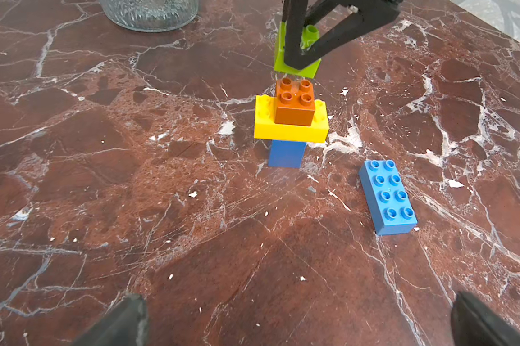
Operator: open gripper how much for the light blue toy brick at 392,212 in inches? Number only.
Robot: 1.4
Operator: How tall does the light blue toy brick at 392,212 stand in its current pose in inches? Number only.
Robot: 0.9
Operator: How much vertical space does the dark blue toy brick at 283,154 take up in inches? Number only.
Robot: 1.2
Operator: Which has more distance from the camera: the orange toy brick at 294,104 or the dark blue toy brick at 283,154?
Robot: dark blue toy brick
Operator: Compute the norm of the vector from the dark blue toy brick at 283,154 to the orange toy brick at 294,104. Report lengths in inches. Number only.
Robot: 2.2
